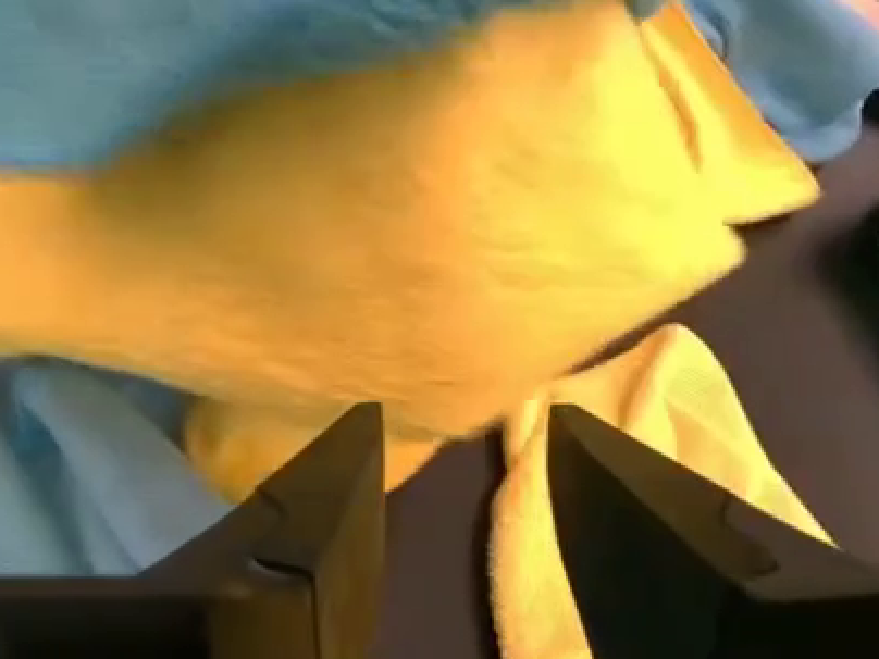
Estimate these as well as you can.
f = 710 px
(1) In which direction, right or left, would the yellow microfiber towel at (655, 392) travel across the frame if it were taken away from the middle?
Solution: Right
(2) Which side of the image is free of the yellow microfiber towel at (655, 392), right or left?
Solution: Left
